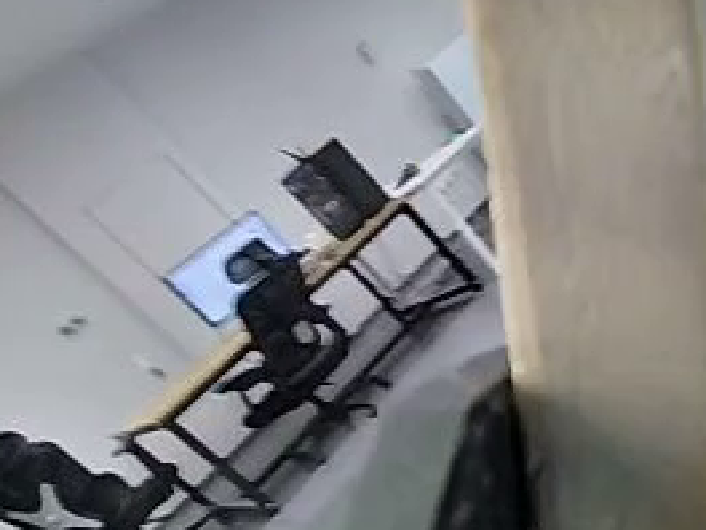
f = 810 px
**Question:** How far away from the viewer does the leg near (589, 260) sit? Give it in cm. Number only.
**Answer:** 8

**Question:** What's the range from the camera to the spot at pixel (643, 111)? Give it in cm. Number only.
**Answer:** 7

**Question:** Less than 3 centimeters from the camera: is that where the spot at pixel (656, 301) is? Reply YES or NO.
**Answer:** NO

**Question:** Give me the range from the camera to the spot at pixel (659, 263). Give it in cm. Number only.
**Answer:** 7

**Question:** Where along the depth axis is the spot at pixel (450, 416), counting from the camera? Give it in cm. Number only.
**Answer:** 8

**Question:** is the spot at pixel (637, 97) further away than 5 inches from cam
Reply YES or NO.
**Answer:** NO

